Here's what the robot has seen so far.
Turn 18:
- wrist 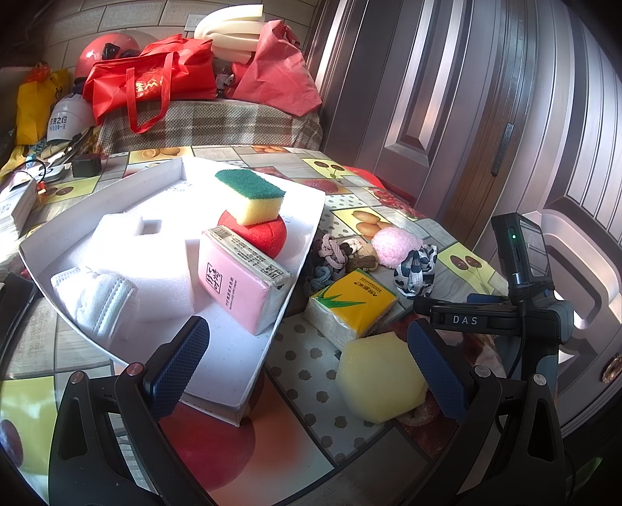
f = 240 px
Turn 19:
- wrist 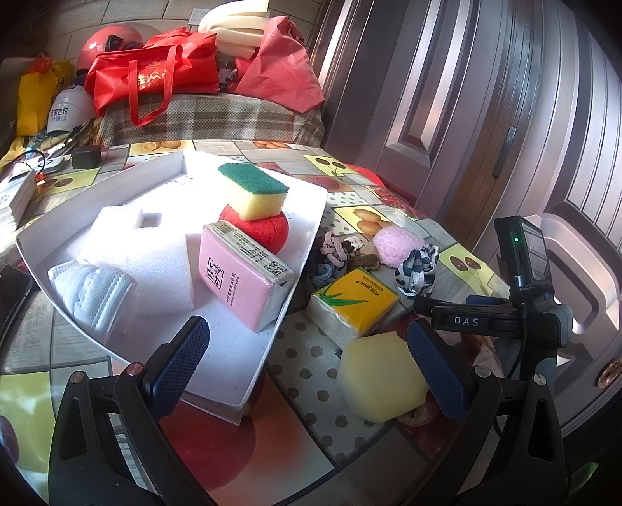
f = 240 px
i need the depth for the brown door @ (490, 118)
Roughly 384 mm.

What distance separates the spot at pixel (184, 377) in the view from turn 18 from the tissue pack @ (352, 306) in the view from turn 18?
Roughly 132 mm.

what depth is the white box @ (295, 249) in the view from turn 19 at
Roughly 258 mm.

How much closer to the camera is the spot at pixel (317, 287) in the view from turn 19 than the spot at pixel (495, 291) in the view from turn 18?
104 mm.

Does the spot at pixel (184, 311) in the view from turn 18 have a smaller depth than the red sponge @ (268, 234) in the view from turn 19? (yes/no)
Yes.

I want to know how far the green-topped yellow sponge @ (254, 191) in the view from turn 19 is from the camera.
Roughly 173 mm.

